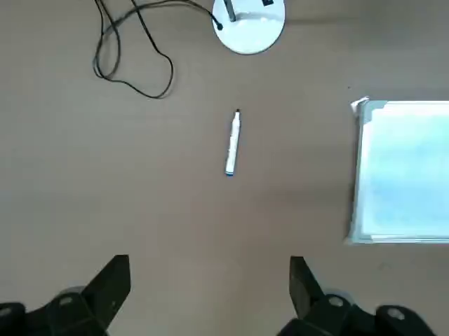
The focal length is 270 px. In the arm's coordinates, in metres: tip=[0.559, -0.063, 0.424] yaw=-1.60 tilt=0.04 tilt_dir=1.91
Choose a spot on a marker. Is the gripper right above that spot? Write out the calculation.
Marker: pixel (231, 143)
Going straight down, the gripper lands at: (232, 168)
Offset right in the picture ≈ 0.000 m
Offset up in the picture ≈ 0.051 m
Picture right, in the arm's axes = (cos(yaw), sin(yaw)) = (cos(-1.60), sin(-1.60)) = (-0.029, -1.000)
Picture up, in the arm's axes = (-sin(yaw), cos(yaw)) = (1.000, -0.029)
Move = offset right * picture right + offset up * picture up = 0.000 * (-0.029, -1.000) + 0.051 * (1.000, -0.029) = (0.051, -0.001) m
New position = tip + move = (0.559, -0.063) + (0.051, -0.001) = (0.610, -0.064) m
Length of the move = sqrt(0.051^2 + (-0.001)^2) = 0.051 m
Lined up (within 0.02 m)? 0.051 >= 0.02, so no
